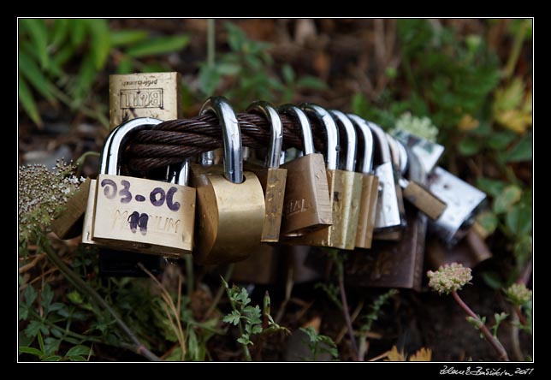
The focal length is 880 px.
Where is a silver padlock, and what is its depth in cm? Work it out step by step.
Position in the image: (386, 186)
Edges: (377, 125), (390, 229)
Size in the image = √((390 − 377)² + (229 − 125)²) = 105 px
True size ≈ 6.1 cm
Depth = focal length × true size / size in the image = 880 × 6.1 / 105 = 51.1 cm
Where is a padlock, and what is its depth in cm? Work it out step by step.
Position in the image: (226, 198)
Edges: (222, 97), (228, 261)
Size in the image = √((228 − 222)² + (261 − 97)²) = 164 px
True size ≈ 8.3 cm
Depth = focal length × true size / size in the image = 880 × 8.3 / 164 = 44.5 cm
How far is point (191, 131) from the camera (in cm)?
46.0
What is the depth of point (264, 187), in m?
0.456
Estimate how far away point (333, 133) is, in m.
0.482
